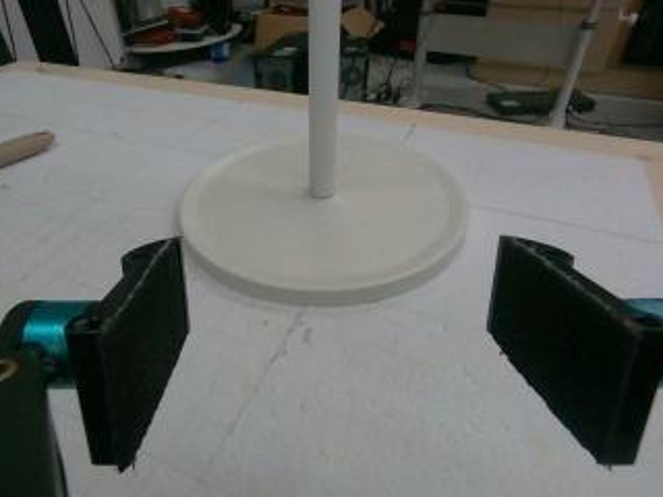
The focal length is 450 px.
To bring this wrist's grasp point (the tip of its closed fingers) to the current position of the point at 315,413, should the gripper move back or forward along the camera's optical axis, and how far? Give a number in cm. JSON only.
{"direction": "forward", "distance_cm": 9.5}

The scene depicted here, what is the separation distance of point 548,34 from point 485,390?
6.595 ft

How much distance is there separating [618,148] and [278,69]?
149.6 cm

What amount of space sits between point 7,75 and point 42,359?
730mm

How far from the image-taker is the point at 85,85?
565 mm

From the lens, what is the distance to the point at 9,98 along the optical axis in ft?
1.73

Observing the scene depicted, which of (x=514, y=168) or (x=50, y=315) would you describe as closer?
(x=50, y=315)

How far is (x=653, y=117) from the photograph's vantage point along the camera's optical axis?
2.19 m

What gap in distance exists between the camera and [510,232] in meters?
0.32

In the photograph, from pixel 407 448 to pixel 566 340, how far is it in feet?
0.44

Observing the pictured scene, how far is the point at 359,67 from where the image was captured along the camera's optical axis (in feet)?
5.87

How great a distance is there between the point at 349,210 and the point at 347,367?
0.13m

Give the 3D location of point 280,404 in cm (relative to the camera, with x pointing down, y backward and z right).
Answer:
(7.4, -21.0, -2.4)

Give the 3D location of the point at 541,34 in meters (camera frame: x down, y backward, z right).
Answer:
(-0.849, -1.849, 0.827)

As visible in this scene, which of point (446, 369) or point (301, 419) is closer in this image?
point (301, 419)

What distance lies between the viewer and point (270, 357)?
9.11 inches

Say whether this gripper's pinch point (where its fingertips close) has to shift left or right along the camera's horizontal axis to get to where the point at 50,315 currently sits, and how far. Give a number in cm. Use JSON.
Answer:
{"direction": "left", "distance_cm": 4.7}

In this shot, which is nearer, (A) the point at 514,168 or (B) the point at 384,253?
(B) the point at 384,253

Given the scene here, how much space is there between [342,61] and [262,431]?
177.3 centimetres

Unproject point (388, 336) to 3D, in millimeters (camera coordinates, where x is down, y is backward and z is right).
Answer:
(47, -245, 30)

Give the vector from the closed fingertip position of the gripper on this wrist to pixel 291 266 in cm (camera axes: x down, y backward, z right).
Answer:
(0.4, -15.9, -2.4)

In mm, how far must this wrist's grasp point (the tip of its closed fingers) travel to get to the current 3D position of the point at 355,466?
115

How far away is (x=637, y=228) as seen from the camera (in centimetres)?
33.1

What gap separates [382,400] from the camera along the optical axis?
21.4 cm

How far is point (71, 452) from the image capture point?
187 millimetres

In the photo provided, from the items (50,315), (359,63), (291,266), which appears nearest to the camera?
(50,315)

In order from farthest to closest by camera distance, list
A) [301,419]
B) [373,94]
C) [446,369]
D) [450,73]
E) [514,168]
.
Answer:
1. [450,73]
2. [373,94]
3. [514,168]
4. [446,369]
5. [301,419]
